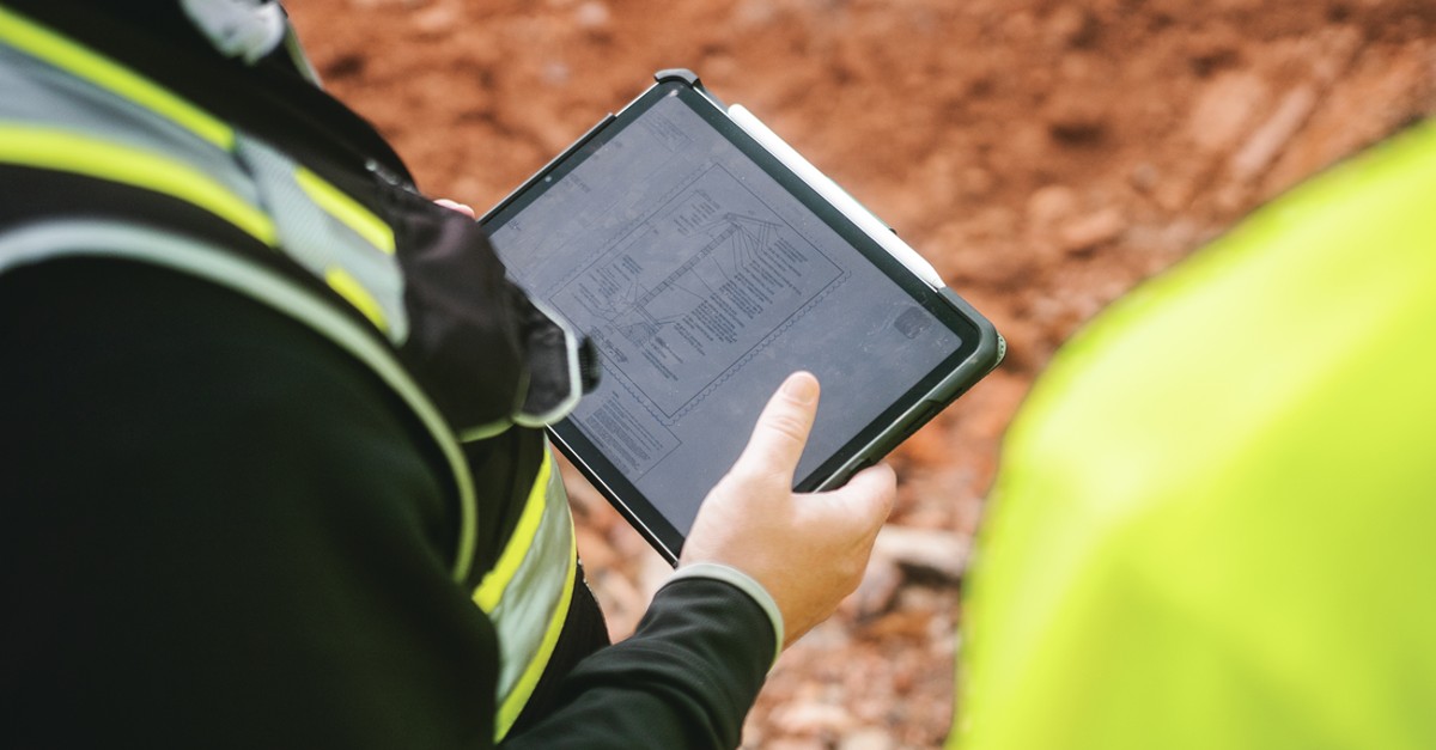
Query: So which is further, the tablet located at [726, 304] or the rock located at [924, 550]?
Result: rock
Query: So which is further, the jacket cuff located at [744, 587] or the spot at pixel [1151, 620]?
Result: jacket cuff located at [744, 587]
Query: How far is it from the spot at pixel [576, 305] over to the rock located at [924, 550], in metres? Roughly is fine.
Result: 0.50
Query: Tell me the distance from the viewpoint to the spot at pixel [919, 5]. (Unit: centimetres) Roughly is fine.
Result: 144
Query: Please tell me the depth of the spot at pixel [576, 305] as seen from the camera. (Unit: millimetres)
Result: 848
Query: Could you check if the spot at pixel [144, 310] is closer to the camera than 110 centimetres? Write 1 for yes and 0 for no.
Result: 1
